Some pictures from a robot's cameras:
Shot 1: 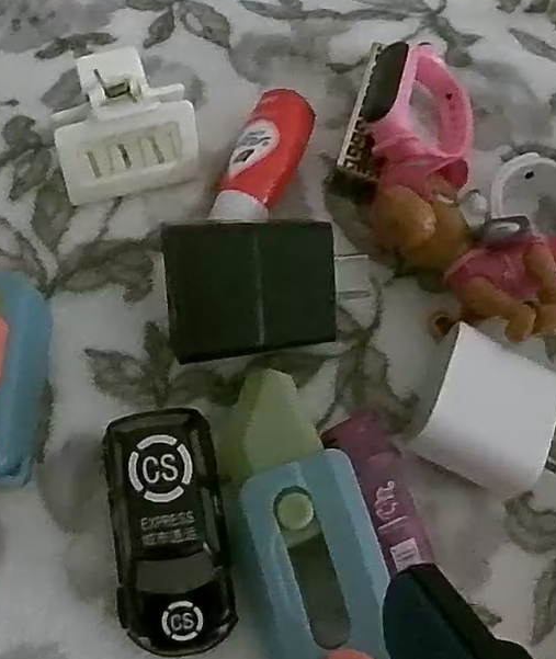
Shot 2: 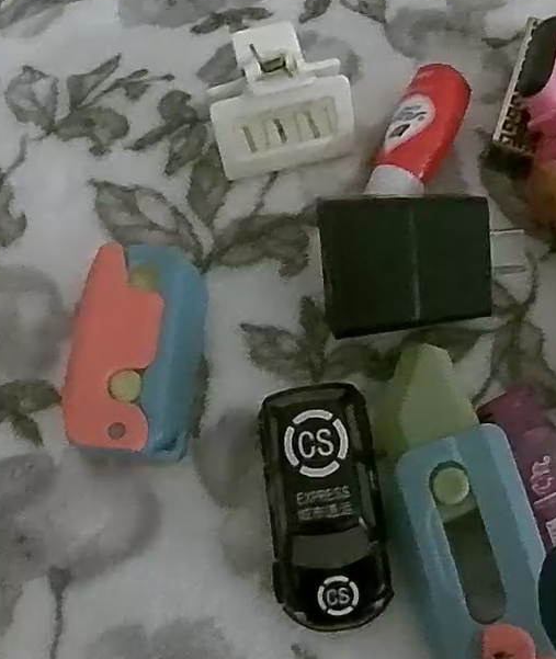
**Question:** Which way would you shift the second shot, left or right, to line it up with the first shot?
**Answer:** left

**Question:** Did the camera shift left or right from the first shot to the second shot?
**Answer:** left

